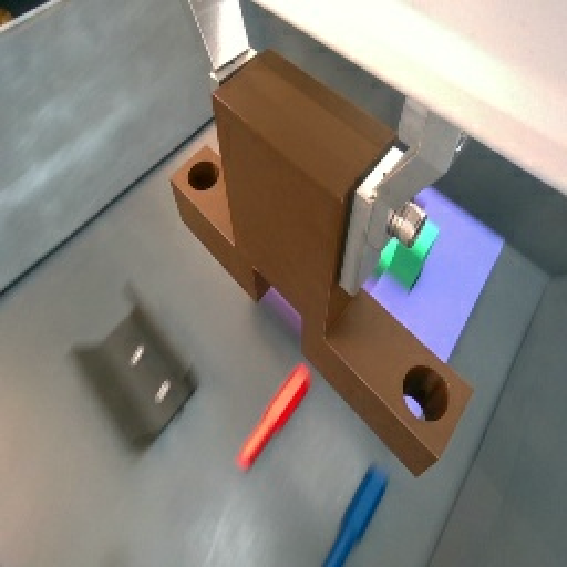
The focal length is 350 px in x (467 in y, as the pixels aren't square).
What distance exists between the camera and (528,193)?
18.11 inches

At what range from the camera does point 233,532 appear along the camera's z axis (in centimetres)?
35.1

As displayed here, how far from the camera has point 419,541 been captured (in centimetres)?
34.8

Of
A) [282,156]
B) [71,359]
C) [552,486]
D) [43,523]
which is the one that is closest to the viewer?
[282,156]

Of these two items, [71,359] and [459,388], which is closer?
[459,388]

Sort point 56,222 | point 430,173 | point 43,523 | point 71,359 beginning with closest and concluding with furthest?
point 430,173 < point 43,523 < point 71,359 < point 56,222

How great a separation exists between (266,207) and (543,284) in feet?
1.664

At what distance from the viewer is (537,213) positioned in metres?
0.460

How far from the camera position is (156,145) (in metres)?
0.557

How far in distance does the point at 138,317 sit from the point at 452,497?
1.302 ft

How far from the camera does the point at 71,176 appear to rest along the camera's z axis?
49.7cm

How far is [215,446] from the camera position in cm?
38.5

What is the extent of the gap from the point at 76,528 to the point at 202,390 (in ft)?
0.527

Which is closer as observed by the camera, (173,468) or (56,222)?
(173,468)

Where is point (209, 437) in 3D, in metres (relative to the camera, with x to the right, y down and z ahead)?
(-0.077, 0.131, 0.389)

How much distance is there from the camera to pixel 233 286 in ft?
1.543

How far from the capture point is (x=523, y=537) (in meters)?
0.302

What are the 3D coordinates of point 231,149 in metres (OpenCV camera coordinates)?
(-0.018, -0.039, 0.135)

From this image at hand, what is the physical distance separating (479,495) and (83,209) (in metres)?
0.571

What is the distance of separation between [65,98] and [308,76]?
0.497 metres

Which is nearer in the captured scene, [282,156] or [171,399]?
[282,156]

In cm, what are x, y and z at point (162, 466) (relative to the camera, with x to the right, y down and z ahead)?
(-12.5, 15.0, 37.6)
